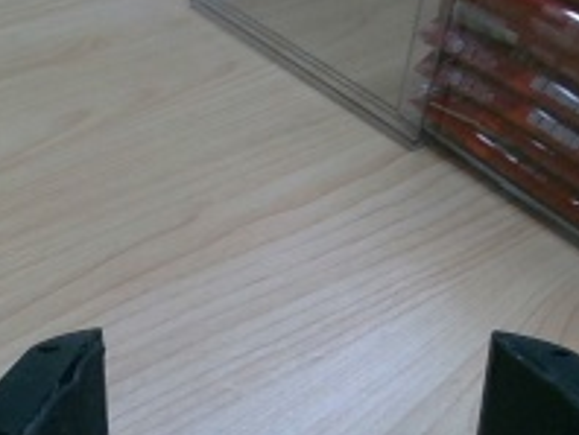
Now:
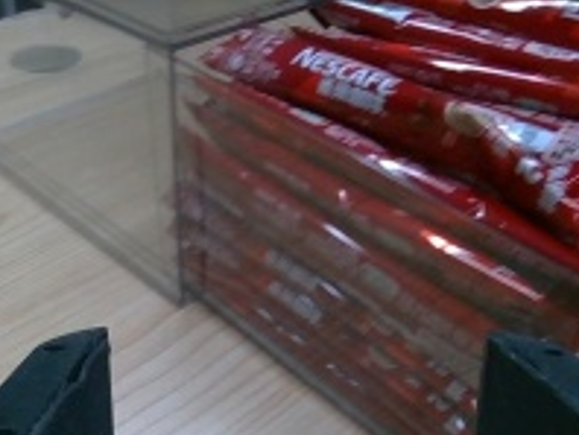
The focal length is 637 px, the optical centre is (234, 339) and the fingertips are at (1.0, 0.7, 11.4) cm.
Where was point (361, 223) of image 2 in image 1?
out of view
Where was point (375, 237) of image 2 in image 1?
out of view
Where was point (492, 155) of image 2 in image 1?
out of view
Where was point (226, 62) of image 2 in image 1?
out of view
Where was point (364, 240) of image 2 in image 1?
out of view
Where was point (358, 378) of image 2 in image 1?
out of view
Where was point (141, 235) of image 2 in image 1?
[373, 84]
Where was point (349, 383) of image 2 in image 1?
out of view
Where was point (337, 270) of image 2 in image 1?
out of view
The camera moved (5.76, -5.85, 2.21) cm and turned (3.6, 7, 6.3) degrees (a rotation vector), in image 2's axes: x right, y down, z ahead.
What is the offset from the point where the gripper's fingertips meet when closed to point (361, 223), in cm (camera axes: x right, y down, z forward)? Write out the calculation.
Match in image 1: out of view, so can't triangulate
Depth ≈ 18.3 cm
Right of the camera = (x - centre x) * depth / focal length = (361 - 234) * 18.3 / 637 = 3.6 cm
Down from the camera = (y - centre y) * depth / focal length = (223 - 339) * 18.3 / 637 = -3.3 cm
From the fingertips = (right, down, depth) - fingertips = (3.6, -3.3, 18.3) - (1.0, 0.7, 11.4) = (2.6, -4.0, 6.9) cm
Between the fingers? no
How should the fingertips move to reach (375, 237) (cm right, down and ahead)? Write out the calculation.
Match in image 1: out of view, so can't triangulate
Depth ≈ 18.2 cm
Right of the camera = (x - centre x) * depth / focal length = (375 - 234) * 18.2 / 637 = 4.0 cm
Down from the camera = (y - centre y) * depth / focal length = (237 - 339) * 18.2 / 637 = -2.9 cm
From the fingertips = (right, down, depth) - fingertips = (4.0, -2.9, 18.2) - (1.0, 0.7, 11.4) = (3.0, -3.6, 6.8) cm
Between the fingers? no
